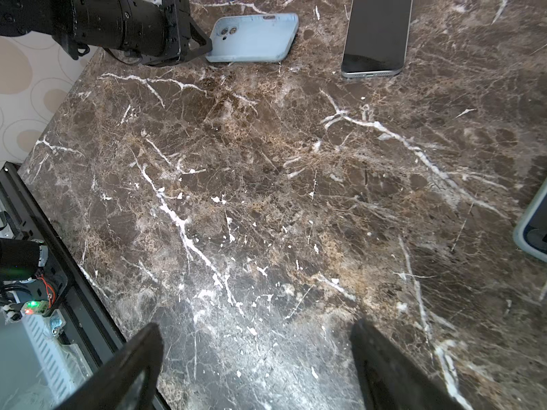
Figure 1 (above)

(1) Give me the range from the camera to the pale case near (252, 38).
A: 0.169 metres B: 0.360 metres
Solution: B
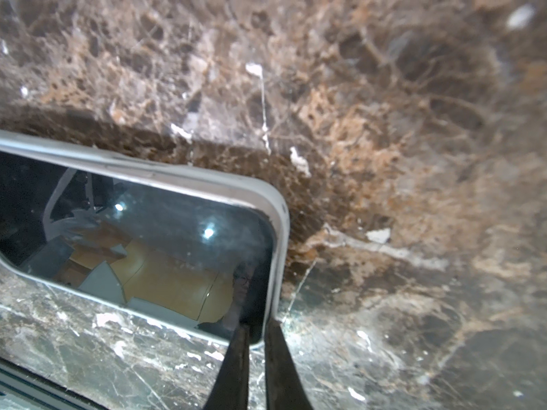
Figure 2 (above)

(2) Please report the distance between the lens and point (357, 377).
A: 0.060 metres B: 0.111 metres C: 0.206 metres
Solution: B
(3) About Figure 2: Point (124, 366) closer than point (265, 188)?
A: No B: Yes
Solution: A
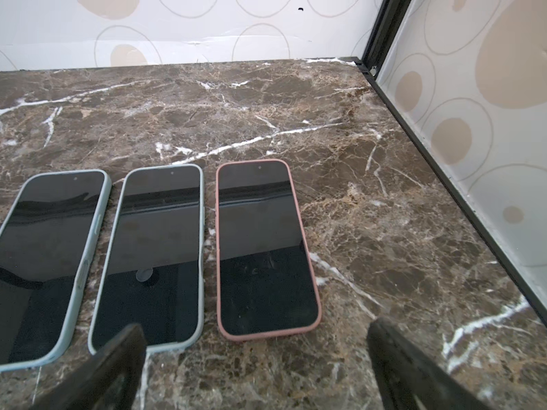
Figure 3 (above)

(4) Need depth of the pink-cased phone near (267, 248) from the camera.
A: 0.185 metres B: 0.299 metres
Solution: A
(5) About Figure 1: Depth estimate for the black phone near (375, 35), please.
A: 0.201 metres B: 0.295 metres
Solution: B
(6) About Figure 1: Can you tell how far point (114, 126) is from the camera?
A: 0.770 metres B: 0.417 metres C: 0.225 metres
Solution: B
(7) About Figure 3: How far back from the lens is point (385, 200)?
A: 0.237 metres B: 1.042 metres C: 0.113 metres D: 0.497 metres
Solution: A
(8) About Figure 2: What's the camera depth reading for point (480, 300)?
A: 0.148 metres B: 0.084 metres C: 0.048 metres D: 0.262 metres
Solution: B
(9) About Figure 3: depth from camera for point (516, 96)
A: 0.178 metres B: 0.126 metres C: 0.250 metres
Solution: C
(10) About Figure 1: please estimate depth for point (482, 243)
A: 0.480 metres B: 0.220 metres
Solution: B
